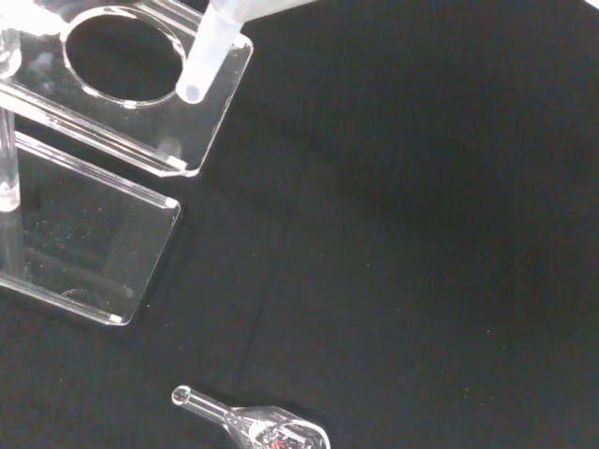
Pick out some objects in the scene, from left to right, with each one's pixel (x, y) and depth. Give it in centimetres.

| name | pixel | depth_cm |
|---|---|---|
| clear acrylic stand | [167, 136] | 21.6 |
| clear acrylic stand | [263, 427] | 35.8 |

